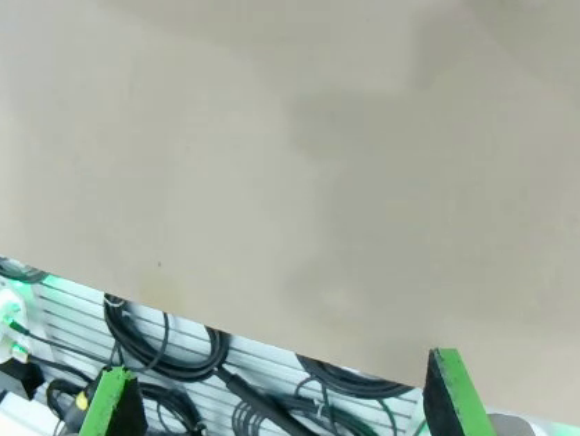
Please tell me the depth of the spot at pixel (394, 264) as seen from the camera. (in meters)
Maybe 0.32 m.

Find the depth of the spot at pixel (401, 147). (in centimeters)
About 28 cm from the camera.

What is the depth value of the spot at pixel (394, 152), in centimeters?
Somewhere near 28 cm.

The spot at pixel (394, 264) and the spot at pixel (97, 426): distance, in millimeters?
Just about 242 mm.

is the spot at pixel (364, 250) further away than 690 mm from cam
no

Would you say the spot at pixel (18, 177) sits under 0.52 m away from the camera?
yes

